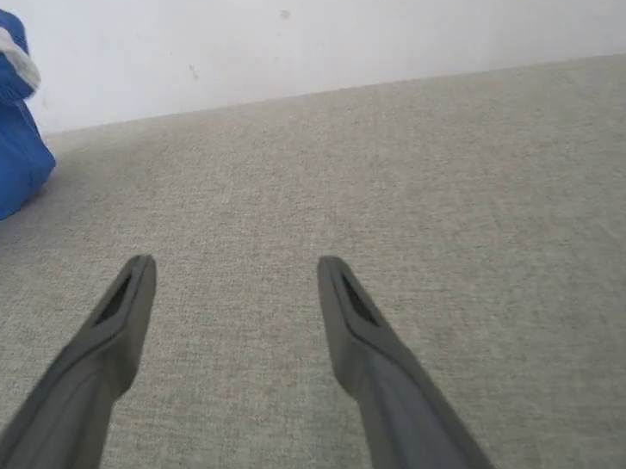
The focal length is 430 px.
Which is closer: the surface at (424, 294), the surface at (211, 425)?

The surface at (211, 425) is the nearer one.

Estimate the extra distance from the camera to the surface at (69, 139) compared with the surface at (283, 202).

The surface at (69, 139) is farther by 13.3 cm.

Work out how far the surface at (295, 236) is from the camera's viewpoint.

Around 21.6 cm.

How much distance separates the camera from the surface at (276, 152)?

It's 28.5 cm away.

